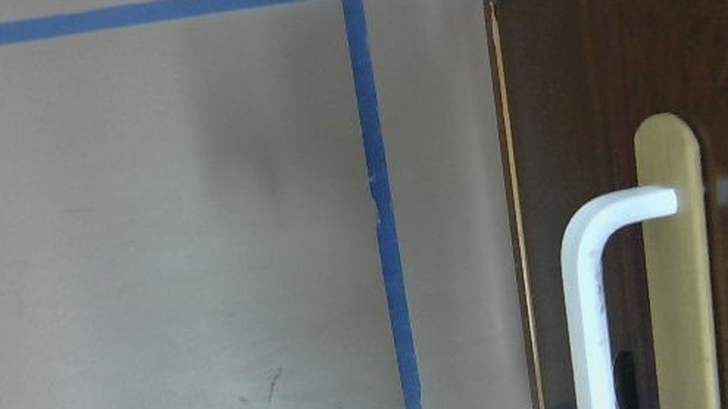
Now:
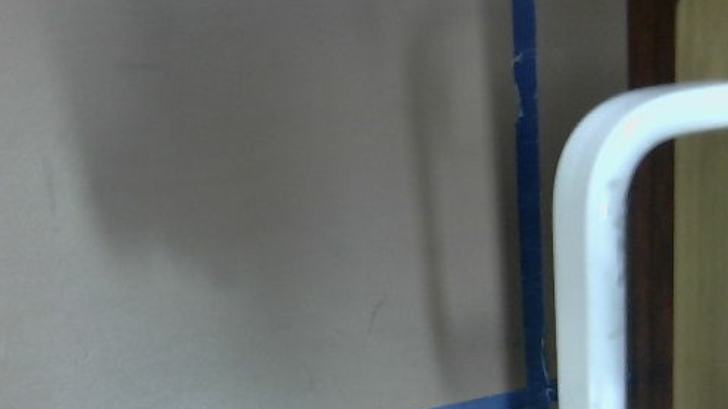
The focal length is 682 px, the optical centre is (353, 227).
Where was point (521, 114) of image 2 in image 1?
[379, 221]
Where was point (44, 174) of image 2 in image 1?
[13, 292]
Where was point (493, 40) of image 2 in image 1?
[350, 167]
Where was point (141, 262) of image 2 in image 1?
[88, 353]
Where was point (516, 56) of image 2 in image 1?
[371, 177]
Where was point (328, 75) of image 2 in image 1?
[220, 205]
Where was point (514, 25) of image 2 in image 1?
[365, 154]
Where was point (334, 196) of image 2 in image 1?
[232, 295]
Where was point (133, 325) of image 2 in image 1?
[84, 401]
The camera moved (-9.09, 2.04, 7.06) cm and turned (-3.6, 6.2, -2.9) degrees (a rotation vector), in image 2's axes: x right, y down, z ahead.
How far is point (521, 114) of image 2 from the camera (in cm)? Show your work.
Match in image 1: (379, 221)
Lens distortion: small
Corrected for the turn = (379, 221) rotated by (3.6, -6.2, 2.9) degrees = (306, 177)
Parallax in x = 306 - 521 = -215 px
Pixels from centre = 306 - 353 = -47 px
Depth = (focal length * move right - pixels from centre * move ahead) / parallax = (682 * (-9.09) - (-47) * 7.06) / (-215) = (-6199.38 - (-331.82)) / (-215) = -5867.56 / (-215) = 27.3 cm
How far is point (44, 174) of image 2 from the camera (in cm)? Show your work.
Match in image 1: (13, 292)
Lens distortion: small
Corrected for the turn = (13, 292) rotated by (3.6, -6.2, 2.9) degrees = (-85, 231)
Parallax in x = -85 - 44 = -129 px
Pixels from centre = -85 - 353 = -438 px
Depth = (focal length * move right - pixels from centre * move ahead) / parallax = (682 * (-9.09) - (-438) * 7.06) / (-129) = (-6199.38 - (-3092.28)) / (-129) = -3107.1 / (-129) = 24.1 cm
